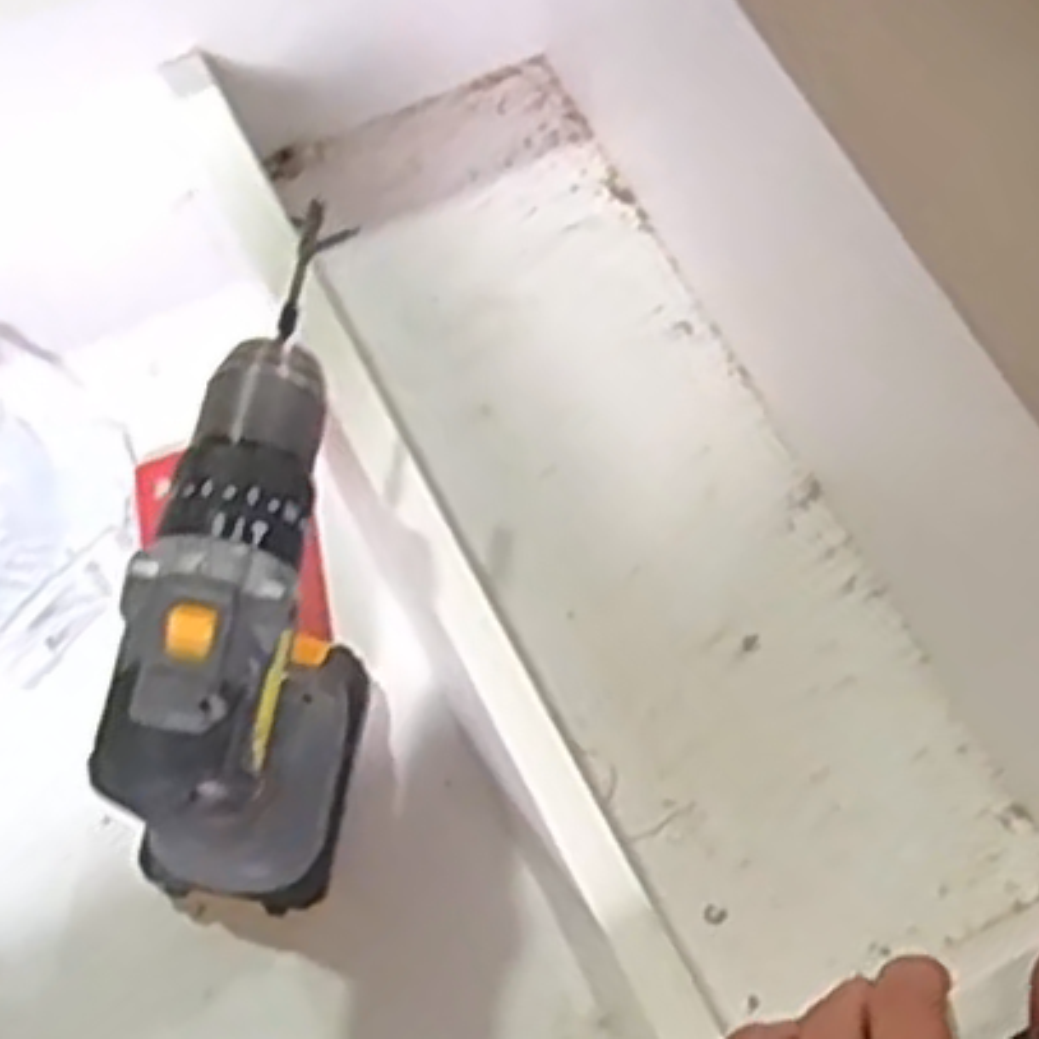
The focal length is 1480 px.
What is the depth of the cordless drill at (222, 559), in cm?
56.1
